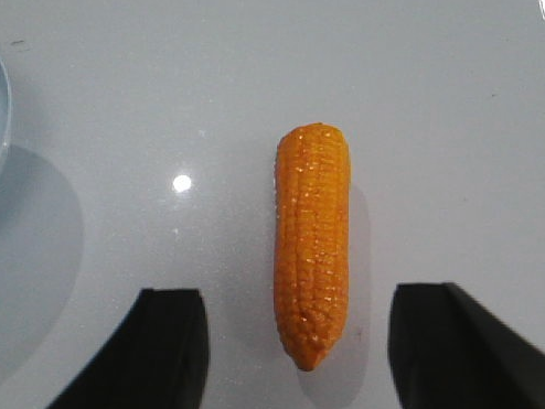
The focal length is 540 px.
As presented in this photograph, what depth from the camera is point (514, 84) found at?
1.207ft

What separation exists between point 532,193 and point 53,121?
1.037 ft

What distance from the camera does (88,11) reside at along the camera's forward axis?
1.397 feet

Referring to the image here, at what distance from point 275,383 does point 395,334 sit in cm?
19.3

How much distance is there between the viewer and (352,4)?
41.2cm

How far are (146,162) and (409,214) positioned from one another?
0.563ft

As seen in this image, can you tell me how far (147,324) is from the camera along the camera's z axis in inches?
3.84

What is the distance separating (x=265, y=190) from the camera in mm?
342

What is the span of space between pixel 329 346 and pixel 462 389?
19.0 cm

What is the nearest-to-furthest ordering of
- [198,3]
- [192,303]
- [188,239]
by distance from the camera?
[192,303] < [188,239] < [198,3]

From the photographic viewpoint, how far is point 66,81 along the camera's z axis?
39.3cm

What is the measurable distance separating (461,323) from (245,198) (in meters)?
0.249

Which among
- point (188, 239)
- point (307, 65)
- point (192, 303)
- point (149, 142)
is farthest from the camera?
point (307, 65)

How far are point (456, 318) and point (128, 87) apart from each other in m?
0.335

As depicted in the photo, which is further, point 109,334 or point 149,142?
point 149,142

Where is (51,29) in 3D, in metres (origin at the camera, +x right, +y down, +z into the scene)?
(-0.170, -0.135, 0.419)

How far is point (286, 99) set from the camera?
37.4 centimetres

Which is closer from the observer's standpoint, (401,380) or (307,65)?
(401,380)

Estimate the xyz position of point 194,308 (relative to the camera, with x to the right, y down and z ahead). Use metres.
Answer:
(-0.014, 0.019, 0.102)

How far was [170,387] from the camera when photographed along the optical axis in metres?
0.083

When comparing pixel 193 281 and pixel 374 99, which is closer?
pixel 193 281

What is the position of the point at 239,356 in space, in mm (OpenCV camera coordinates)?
(-17, 81, 296)

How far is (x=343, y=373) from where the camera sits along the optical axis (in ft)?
0.947
